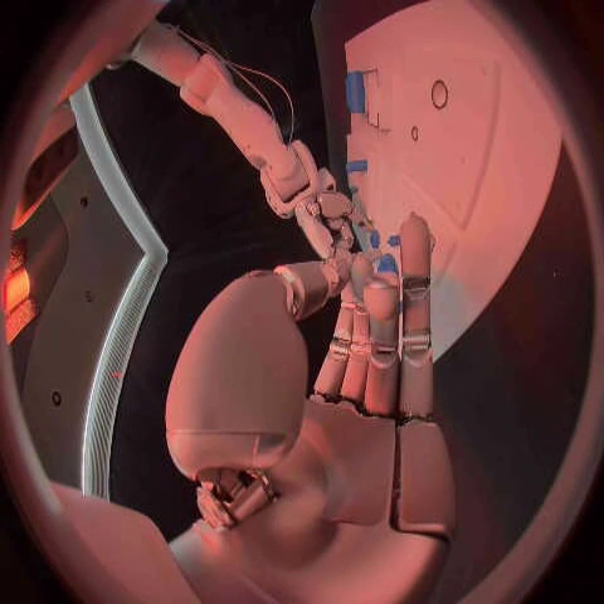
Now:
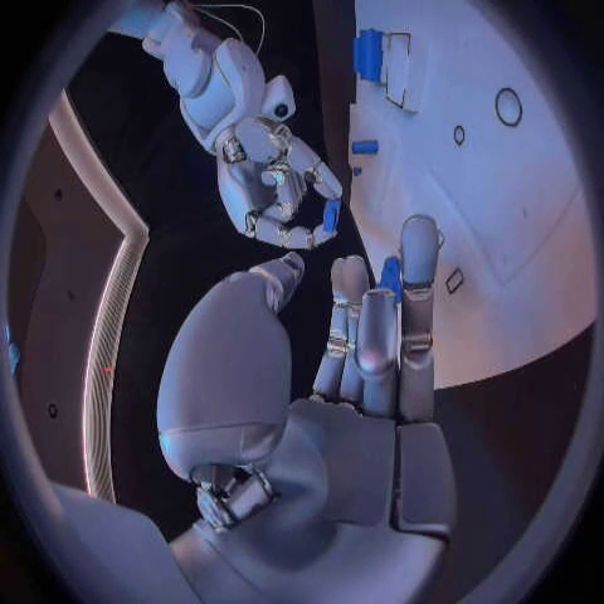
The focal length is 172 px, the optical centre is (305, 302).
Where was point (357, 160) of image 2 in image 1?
[354, 179]
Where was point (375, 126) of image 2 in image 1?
[364, 149]
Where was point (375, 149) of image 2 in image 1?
[365, 167]
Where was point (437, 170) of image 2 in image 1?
[406, 167]
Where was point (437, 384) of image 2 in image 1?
[434, 357]
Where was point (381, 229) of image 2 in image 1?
[376, 235]
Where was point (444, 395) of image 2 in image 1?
[442, 365]
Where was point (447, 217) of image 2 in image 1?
[417, 200]
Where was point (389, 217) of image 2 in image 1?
[380, 221]
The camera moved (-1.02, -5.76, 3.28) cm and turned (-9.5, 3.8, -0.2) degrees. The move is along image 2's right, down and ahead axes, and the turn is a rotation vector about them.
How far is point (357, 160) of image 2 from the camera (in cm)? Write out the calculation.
Match in image 1: (354, 179)
Lens distortion: too large to triangulate
Estimated depth ≈ 27.6 cm
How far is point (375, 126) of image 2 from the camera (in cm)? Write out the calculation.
Match in image 1: (364, 149)
Lens distortion: too large to triangulate
Estimated depth ≈ 19.0 cm
